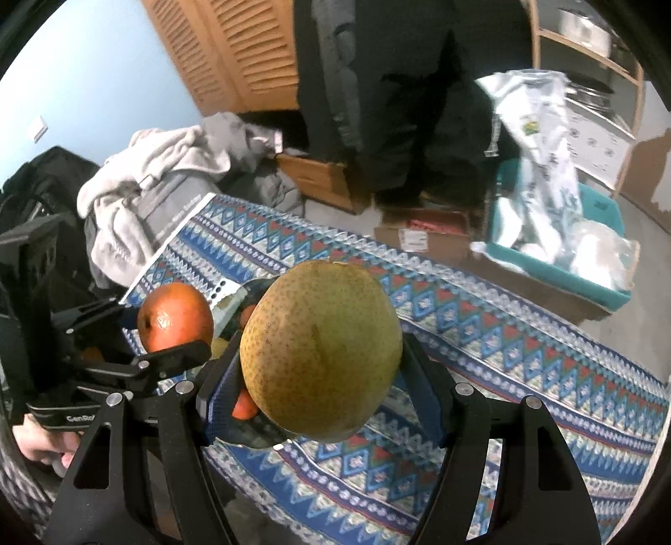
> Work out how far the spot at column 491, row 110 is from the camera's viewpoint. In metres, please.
0.282 m
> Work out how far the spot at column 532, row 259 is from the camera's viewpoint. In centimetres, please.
32.1 cm
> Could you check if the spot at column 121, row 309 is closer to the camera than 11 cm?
no
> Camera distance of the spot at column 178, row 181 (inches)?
21.2 in
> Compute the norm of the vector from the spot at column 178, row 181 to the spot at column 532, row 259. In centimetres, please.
75.7 cm
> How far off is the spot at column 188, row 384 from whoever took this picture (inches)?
2.8 in
